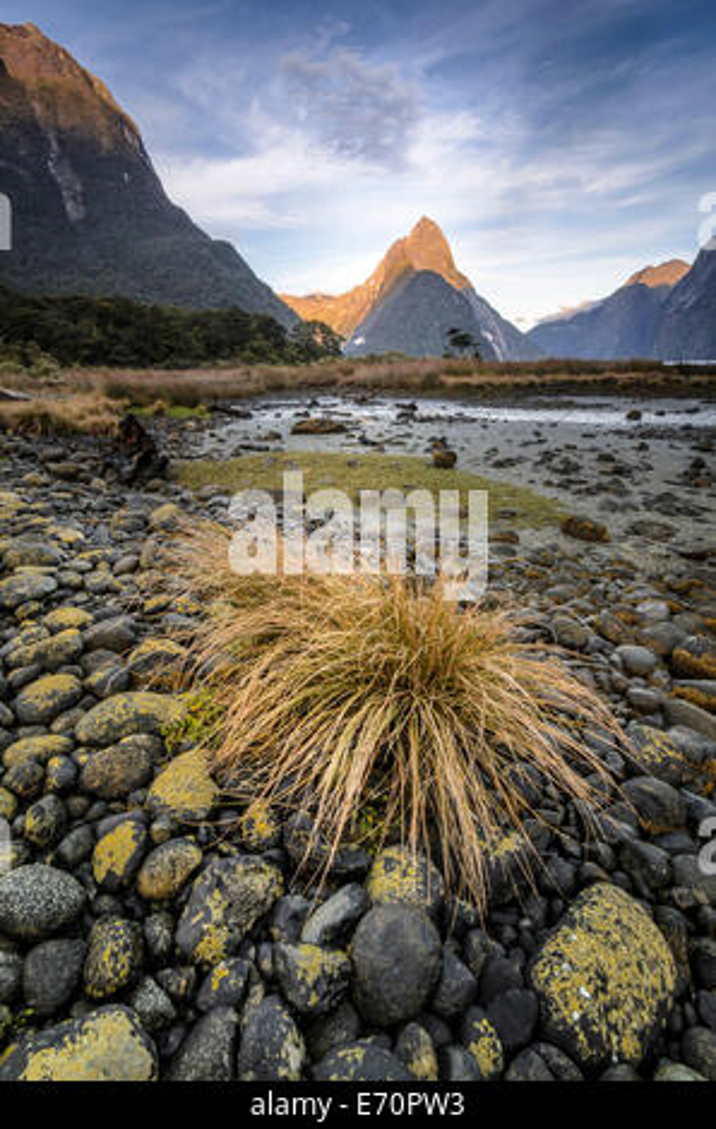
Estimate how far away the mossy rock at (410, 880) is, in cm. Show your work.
Edge pixels: (367, 876), (444, 893)
Actual size: about 20.4 cm
Apparent size = sqrt((444 - 367)^2 + (893 - 876)^2) = 79 px
Focal length: about 460 px
Depth = focal length * actual size / apparent size = 460 * 20.4 / 79 = 118.8 cm
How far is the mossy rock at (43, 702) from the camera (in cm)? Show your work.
Edge pixels: (17, 720), (76, 677)
Actual size: about 26.8 cm
Apparent size = sqrt((76 - 17)^2 + (720 - 677)^2) = 73 px
Depth = focal length * actual size / apparent size = 460 * 26.8 / 73 = 168.9 cm
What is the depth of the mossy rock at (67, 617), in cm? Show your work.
Edge pixels: (43, 622), (91, 615)
Actual size: about 22.8 cm
Apparent size = sqrt((91 - 43)^2 + (622 - 615)^2) = 49 px
Depth = focal length * actual size / apparent size = 460 * 22.8 / 49 = 214.0 cm
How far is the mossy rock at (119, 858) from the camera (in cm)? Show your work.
Edge pixels: (141, 817), (101, 889)
Actual size: about 21.5 cm
Apparent size = sqrt((141 - 101)^2 + (889 - 817)^2) = 82 px
Depth = focal length * actual size / apparent size = 460 * 21.5 / 82 = 120.6 cm
